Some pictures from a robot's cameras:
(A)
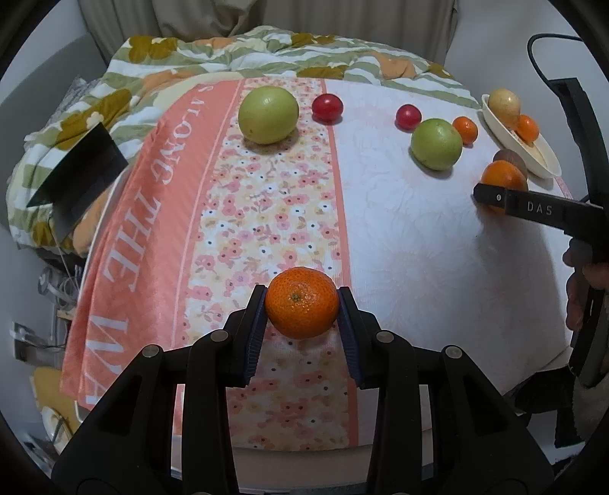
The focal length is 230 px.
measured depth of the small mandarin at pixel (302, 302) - 0.096 m
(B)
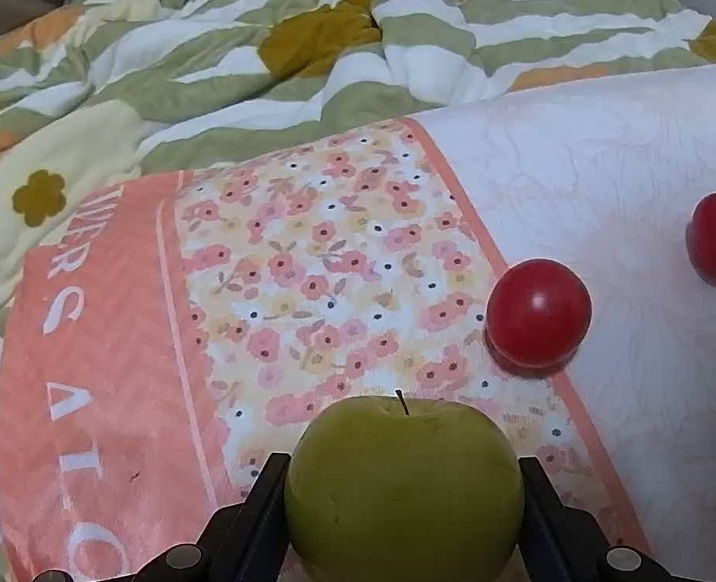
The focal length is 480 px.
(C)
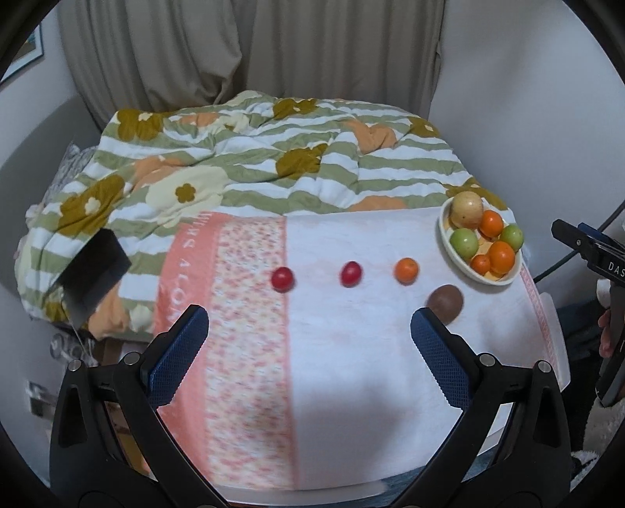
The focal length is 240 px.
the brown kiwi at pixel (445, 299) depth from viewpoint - 0.282 m
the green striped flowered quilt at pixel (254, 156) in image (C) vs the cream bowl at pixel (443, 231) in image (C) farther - The green striped flowered quilt
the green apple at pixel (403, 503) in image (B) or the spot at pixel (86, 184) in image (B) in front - The green apple at pixel (403, 503) in image (B)
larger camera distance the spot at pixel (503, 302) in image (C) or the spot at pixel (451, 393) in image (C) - The spot at pixel (503, 302) in image (C)
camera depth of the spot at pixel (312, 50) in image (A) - 0.742 m
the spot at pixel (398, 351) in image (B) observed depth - 0.148 m
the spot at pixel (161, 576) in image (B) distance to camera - 0.064 m
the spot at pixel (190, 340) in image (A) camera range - 0.125 m
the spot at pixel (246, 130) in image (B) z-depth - 0.485 m
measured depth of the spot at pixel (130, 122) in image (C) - 0.725 m
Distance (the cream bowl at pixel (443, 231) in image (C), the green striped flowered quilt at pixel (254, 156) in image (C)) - 0.656 m
